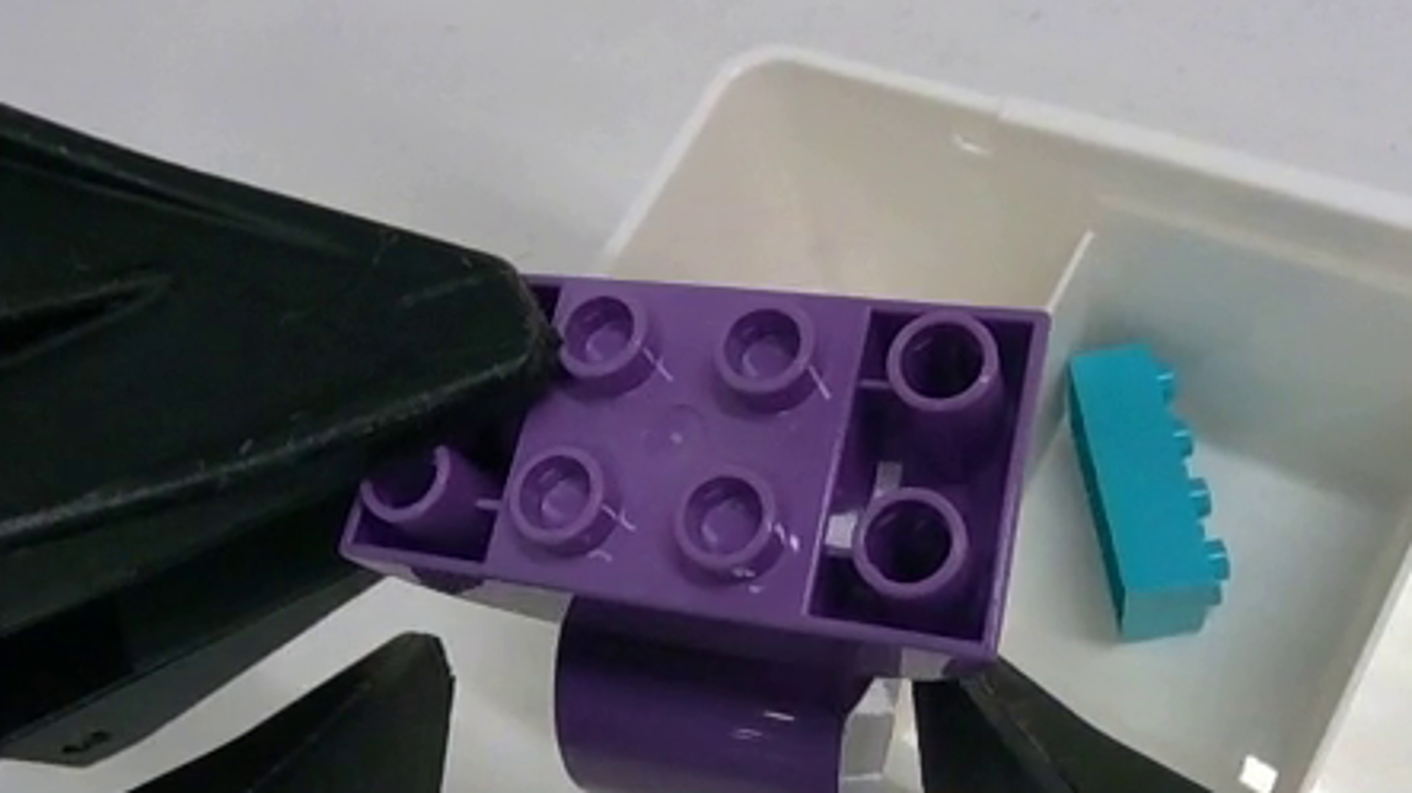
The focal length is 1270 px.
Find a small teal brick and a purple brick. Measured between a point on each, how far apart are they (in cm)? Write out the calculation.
Small teal brick: at (1168, 571), depth ≈ 27.6 cm
Purple brick: at (741, 466), depth ≈ 11.1 cm
Gap across the image ≈ 9.8 cm
Depth gap = 27.6 - 11.1 = 16.5 cm
Total distance = sqrt(gap across the image^2 + depth gap^2) = sqrt(9.8^2 + 16.5^2) = 19.2 cm
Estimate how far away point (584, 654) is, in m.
0.13
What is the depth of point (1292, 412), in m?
0.30
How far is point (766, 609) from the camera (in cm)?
10.7
